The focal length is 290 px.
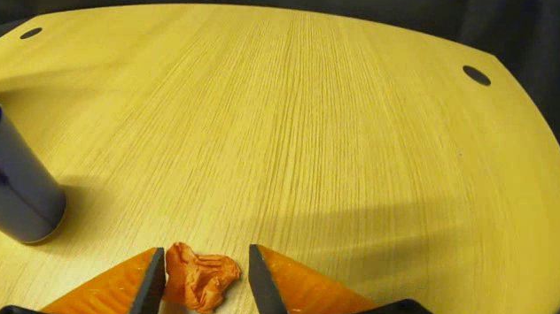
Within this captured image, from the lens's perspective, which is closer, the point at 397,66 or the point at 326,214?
the point at 326,214

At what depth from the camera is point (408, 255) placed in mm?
173

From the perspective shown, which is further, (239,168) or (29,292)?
(239,168)

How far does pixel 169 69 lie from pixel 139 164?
147 mm

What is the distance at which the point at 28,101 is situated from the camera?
0.737 feet

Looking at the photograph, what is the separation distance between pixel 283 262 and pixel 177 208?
83mm

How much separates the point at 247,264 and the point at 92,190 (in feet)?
0.391

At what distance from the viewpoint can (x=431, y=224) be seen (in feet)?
0.632

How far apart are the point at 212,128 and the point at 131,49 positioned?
0.660 ft

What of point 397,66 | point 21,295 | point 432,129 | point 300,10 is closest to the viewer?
point 21,295

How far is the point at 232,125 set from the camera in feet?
0.765

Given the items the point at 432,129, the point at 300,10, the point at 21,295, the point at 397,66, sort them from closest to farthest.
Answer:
the point at 21,295 < the point at 432,129 < the point at 397,66 < the point at 300,10

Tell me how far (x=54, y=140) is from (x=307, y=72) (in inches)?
10.46

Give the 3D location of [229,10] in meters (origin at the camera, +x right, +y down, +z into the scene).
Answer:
(-0.068, -0.283, 0.435)

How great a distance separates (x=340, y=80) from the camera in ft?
1.004

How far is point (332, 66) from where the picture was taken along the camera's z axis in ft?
1.068

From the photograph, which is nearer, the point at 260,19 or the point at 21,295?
the point at 21,295

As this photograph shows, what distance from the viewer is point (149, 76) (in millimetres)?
272

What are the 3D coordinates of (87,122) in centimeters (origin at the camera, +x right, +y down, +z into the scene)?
(-16.5, -3.6, 21.3)

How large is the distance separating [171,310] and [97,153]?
14.5 cm

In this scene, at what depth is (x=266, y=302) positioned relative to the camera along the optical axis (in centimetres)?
10.9

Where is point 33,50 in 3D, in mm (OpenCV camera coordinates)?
(-374, -200, 310)

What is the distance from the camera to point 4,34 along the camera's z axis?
1.338 ft
